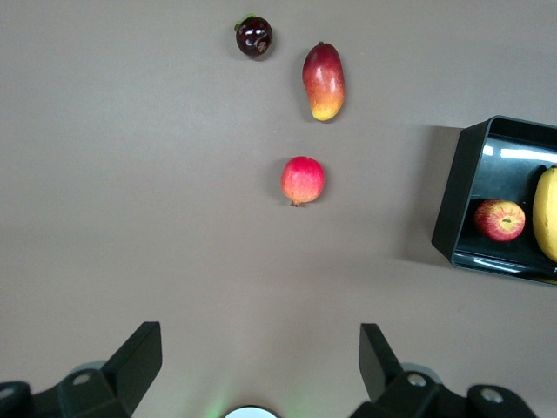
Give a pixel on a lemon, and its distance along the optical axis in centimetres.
I can't spot any lemon.

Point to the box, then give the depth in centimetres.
<457, 196>, 56.3 cm

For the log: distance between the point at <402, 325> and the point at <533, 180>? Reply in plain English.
Around 36.3 cm, point to point.

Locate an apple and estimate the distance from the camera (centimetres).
<500, 220>, 55.9 cm

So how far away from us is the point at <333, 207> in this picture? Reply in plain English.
63.1 cm, roughly.

